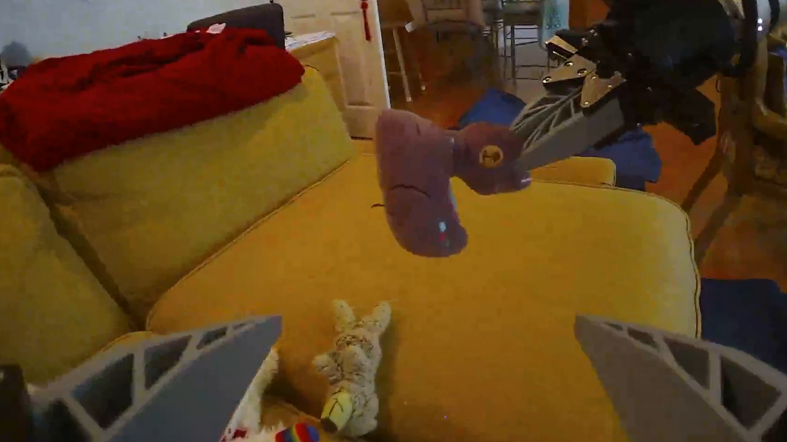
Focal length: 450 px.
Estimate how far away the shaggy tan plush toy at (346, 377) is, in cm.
46.9
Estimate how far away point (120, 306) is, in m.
0.631
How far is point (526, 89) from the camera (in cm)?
366.9
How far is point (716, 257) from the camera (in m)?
1.575
